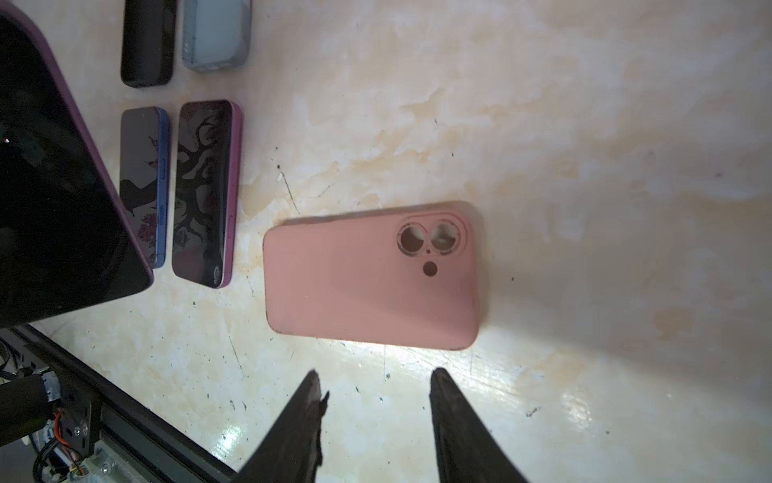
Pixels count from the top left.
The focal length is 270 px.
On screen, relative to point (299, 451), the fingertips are higher.
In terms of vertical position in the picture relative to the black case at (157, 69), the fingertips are further down.
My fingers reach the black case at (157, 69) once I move 208 mm left, 99 mm up and 241 mm forward.
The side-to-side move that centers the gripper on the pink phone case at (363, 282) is 5 mm left.
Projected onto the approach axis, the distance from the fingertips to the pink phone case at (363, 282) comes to 78 mm.
